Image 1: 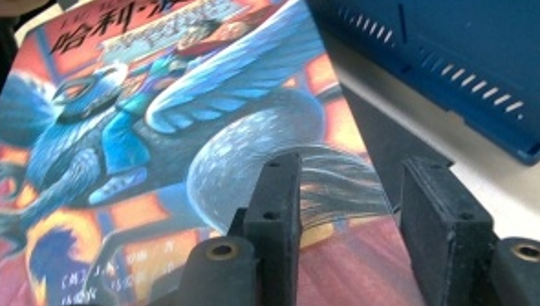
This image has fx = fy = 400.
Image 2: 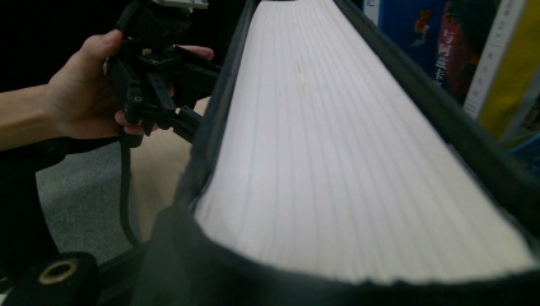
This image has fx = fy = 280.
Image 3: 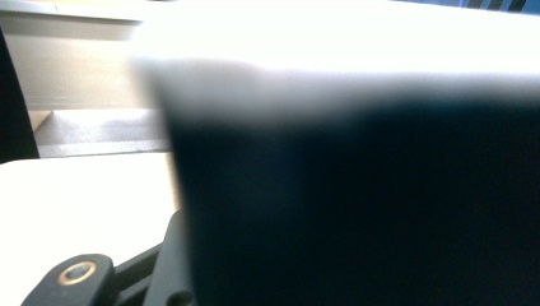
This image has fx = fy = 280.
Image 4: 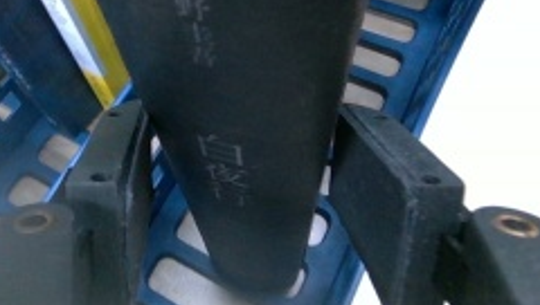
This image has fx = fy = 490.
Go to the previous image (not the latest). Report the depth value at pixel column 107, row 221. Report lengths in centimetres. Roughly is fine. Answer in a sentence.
It's roughly 31cm from the lens.
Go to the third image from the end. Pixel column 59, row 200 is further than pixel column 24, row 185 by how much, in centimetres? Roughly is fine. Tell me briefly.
Looks like 102cm.
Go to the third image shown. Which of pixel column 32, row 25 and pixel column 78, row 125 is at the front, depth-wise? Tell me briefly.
Looks like pixel column 32, row 25.
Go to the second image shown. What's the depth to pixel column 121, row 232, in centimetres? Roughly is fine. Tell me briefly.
117cm, roughly.
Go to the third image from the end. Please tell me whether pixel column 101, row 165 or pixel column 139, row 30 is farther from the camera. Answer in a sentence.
Pixel column 101, row 165 is deeper.
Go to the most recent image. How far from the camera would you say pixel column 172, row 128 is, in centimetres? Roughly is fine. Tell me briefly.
9cm or so.
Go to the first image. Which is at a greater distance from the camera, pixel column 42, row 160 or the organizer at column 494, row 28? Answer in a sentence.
Pixel column 42, row 160 is the more distant one.
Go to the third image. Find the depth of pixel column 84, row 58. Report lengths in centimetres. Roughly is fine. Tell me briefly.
128cm from the camera.
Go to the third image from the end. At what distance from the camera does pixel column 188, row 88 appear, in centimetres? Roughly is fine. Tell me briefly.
Depth: 27cm.
